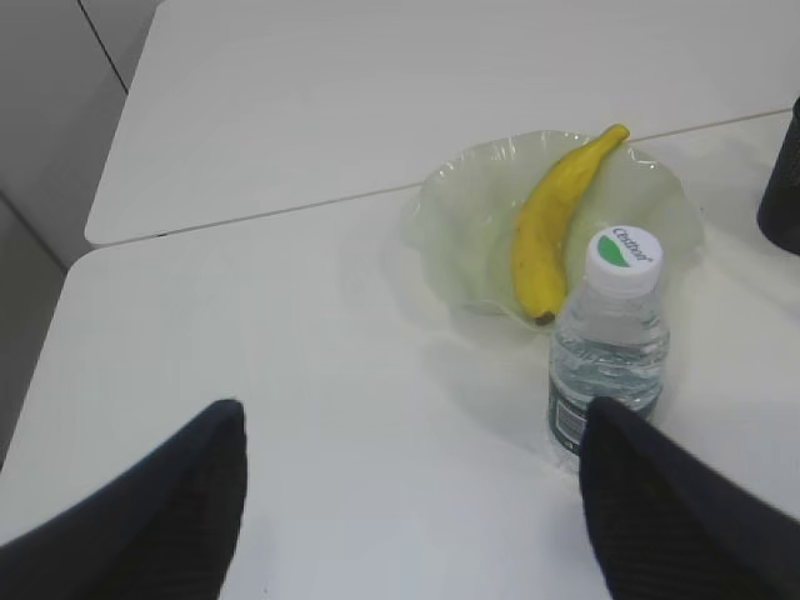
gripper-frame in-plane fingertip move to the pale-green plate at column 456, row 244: right 4.3 cm / down 8.7 cm
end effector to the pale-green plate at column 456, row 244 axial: 40.0 cm
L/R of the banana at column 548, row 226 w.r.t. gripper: right
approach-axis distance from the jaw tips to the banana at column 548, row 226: 36.6 cm
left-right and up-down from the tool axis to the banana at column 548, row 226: right 11.1 cm / down 6.1 cm
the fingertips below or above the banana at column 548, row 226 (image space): below
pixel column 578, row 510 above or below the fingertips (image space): below
